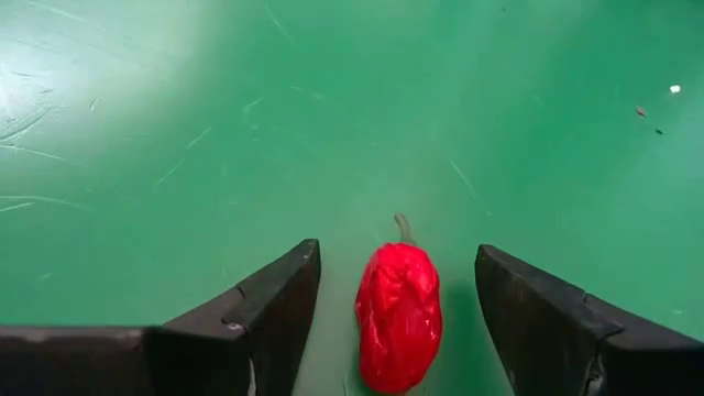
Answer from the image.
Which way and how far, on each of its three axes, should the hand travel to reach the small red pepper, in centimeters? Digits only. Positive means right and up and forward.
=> [0.1, -0.1, -2.3]
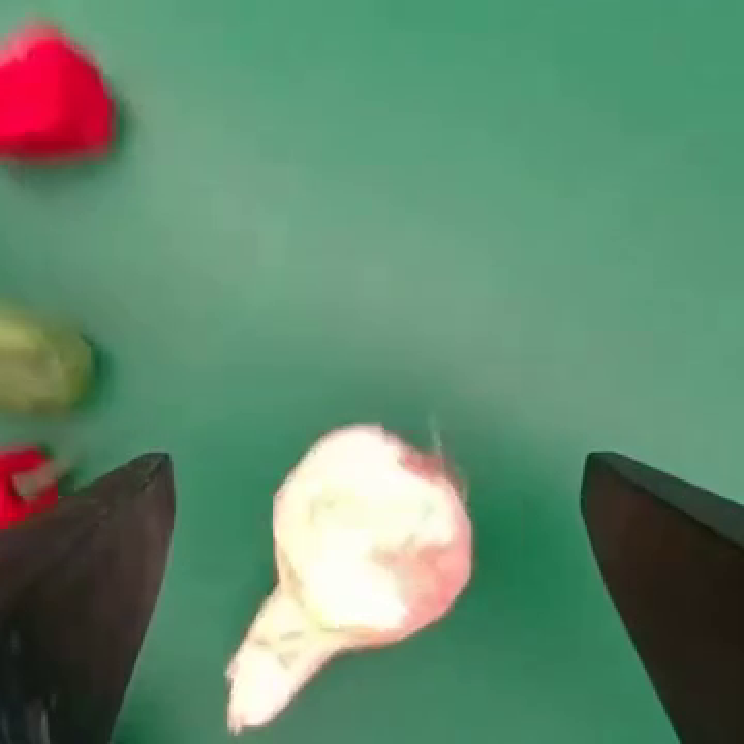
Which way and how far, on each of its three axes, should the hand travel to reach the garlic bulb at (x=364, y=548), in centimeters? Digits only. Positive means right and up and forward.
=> [-0.2, -1.6, 0.4]
